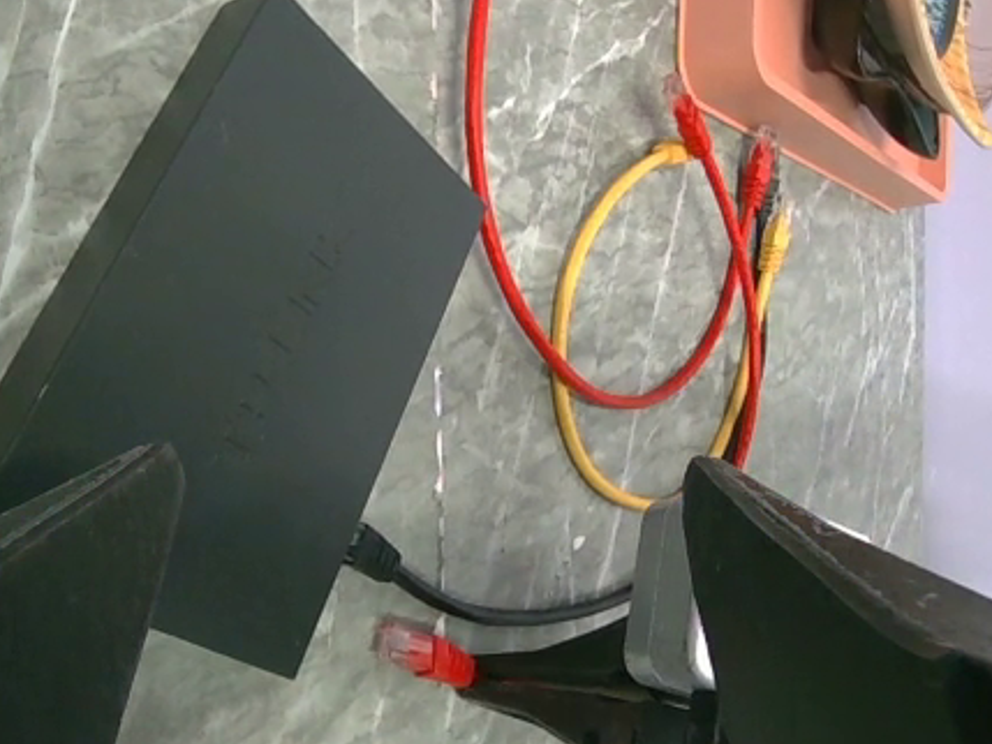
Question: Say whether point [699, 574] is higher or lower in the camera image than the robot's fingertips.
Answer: lower

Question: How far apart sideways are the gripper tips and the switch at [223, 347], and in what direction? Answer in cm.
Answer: left by 5.4 centimeters

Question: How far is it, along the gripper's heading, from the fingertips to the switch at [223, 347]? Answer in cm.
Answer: 6.4 centimeters

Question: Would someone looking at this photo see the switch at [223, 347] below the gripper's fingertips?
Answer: no

